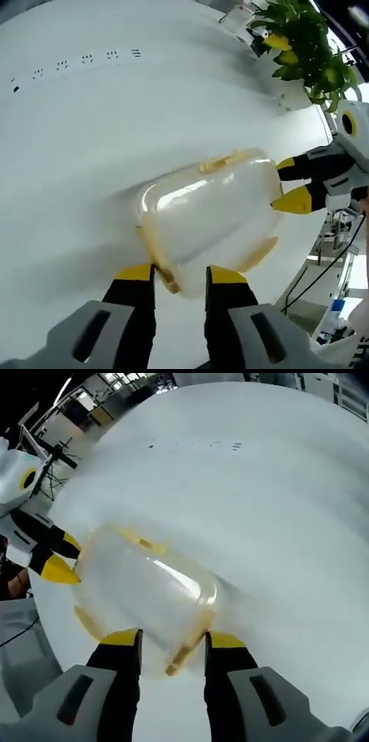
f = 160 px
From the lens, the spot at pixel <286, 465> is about 189 millimetres away.
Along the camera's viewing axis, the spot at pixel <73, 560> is 307 millimetres out.
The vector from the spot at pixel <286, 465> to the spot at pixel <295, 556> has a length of 150 millimetres.
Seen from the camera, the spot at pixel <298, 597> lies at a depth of 144 millimetres.
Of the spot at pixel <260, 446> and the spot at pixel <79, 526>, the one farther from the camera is the spot at pixel <79, 526>.
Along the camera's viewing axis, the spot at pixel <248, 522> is 191 millimetres out.
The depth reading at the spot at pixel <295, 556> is 158 millimetres.
